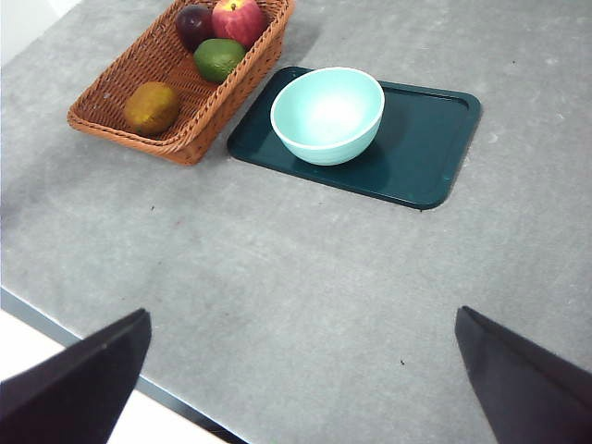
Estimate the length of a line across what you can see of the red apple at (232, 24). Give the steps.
Actual span ≈ 6.8 cm
Edge pixels: (213, 24), (265, 24)
Apparent span = 265 − 213 = 52 px
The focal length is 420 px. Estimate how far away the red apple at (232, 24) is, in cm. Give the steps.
Distance from the camera = focal length × actual span ÷ apparent span = 420 × 6.8 ÷ 52 = 54.9 cm
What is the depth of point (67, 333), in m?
0.420
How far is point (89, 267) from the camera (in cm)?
45.4
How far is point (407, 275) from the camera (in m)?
0.380
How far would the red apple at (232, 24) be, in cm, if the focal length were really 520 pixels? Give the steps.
Distance from the camera = focal length × actual span ÷ apparent span = 520 × 6.8 ÷ 52 = 68.0 cm
